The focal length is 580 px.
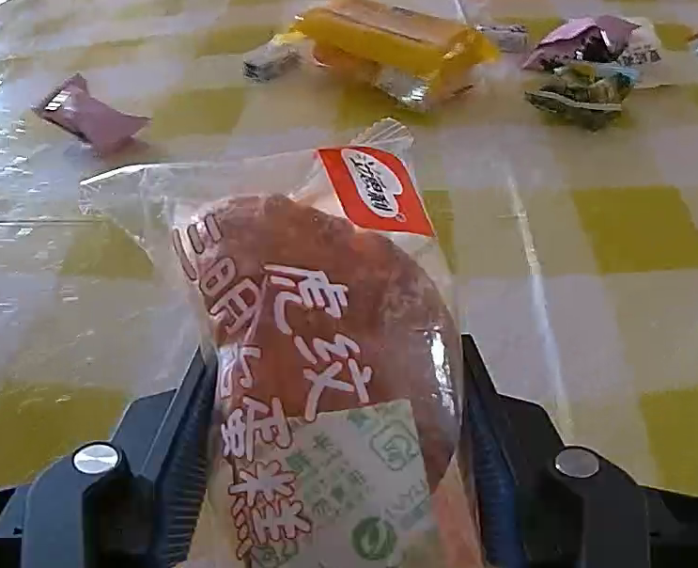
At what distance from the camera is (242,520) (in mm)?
90

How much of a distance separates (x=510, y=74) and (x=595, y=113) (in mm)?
75

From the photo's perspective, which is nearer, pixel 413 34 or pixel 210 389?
pixel 210 389

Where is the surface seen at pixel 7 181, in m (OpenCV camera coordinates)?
(-0.200, -0.054, 0.293)

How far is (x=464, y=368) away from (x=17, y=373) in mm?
176

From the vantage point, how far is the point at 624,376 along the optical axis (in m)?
0.180

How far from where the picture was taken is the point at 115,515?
72 mm

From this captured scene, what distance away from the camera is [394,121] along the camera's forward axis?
29.6 centimetres

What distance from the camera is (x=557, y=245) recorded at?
8.91 inches

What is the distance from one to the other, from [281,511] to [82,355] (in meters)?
0.145

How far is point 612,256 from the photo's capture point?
8.62 inches

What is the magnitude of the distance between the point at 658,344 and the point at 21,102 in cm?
43.4

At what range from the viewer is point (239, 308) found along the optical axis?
104 millimetres

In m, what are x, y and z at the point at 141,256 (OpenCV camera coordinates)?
(-0.091, -0.011, 0.242)

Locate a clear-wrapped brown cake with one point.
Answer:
(325, 355)

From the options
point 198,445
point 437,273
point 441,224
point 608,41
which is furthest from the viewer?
point 608,41

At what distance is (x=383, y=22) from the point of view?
30.5 cm

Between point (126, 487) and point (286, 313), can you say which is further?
point (286, 313)
